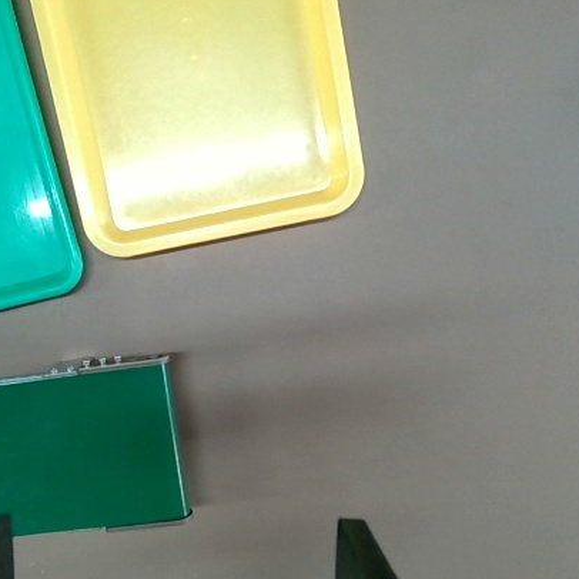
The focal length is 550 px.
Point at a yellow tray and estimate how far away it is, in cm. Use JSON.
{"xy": [204, 106], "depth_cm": 52.2}
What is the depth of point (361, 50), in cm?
51.0
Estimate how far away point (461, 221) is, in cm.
53.4
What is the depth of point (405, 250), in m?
0.54
